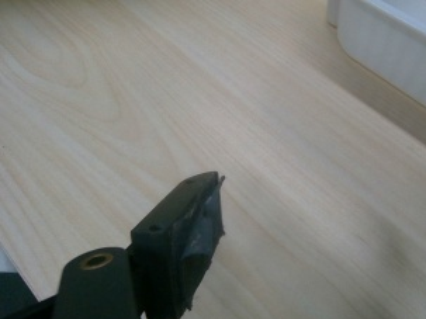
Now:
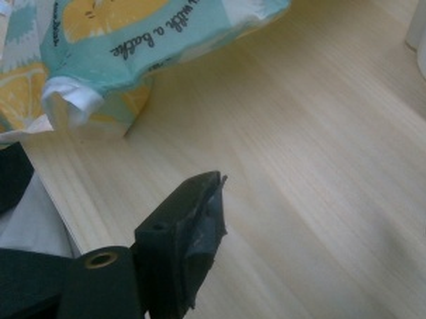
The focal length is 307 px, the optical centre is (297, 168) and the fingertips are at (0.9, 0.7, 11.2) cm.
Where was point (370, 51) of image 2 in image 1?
[292, 32]
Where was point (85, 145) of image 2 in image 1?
[6, 149]
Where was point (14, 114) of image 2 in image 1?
out of view
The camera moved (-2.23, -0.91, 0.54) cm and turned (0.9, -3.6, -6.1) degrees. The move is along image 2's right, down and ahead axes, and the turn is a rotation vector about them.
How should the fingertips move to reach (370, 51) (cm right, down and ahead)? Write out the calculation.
In image 1: (292, 32)
Lens distortion: small
Without the rotation = (292, 32) rotated by (-0.9, 3.6, 6.1) degrees = (325, 39)
Disparity in x = 325 - 370 = -45 px
Pixels from centre = 325 - 297 = 28 px
Depth = (focal length · move right - pixels from centre · move ahead) / disparity = (307 · (-2.23) - 28 · 0.54) / (-45) = (-684.61 - 15.12) / (-45) = -699.73 / (-45) = 15.5 cm
Right of the camera = (x - centre x) · depth / focal length = (370 - 297) · 15.5 / 307 = 3.7 cm
Down from the camera = (y - centre y) · depth / focal length = (51 - 168) · 15.5 / 307 = -5.9 cm
Offset = (right, down, depth) - fingertips = (3.7, -5.9, 15.5) - (0.9, 0.7, 11.2) = (2.8, -6.6, 4.3) cm
Would closing now pinch that exact spot? no
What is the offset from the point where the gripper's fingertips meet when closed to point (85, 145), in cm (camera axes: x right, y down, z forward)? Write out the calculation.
In image 1: (6, 149)
Lens distortion: small
Without the rotation = (6, 149) rotated by (-0.9, 3.6, 6.1) degrees = (44, 127)
Disparity in x = 44 - 85 = -41 px
Pixels from centre = 44 - 297 = -253 px
Depth = (focal length · move right - pixels from centre · move ahead) / disparity = (307 · (-2.23) - (-253) · 0.54) / (-41) = (-684.61 - (-136.62)) / (-41) = -547.99 / (-41) = 13.4 cm
Right of the camera = (x - centre x) · depth / focal length = (85 - 297) · 13.4 / 307 = -9.3 cm
Down from the camera = (y - centre y) · depth / focal length = (145 - 168) · 13.4 / 307 = -1.0 cm
Offset = (right, down, depth) - fingertips = (-9.3, -1.0, 13.4) - (0.9, 0.7, 11.2) = (-10.2, -1.7, 2.2) cm
Would closing now pinch that exact spot? no
